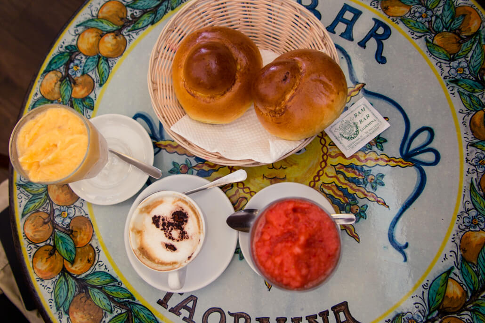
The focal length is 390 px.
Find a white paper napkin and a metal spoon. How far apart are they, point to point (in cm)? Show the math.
White paper napkin: pixel (238, 134), depth ~ 50.0 cm
Metal spoon: pixel (252, 214), depth ~ 45.3 cm
Offset in the image plane ~ 9.7 cm
Depth offset = 50.0 - 45.3 = 4.7 cm
Distance = sqrt(offset in the image plane**2 + depth offset**2) = sqrt(9.7**2 + 4.7**2) = 10.8 cm
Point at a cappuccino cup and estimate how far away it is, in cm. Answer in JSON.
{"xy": [167, 234], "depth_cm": 46.7}
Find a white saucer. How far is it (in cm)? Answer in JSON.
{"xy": [212, 242], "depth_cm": 48.6}
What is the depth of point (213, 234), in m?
0.487
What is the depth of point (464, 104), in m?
0.503
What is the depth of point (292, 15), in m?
0.490
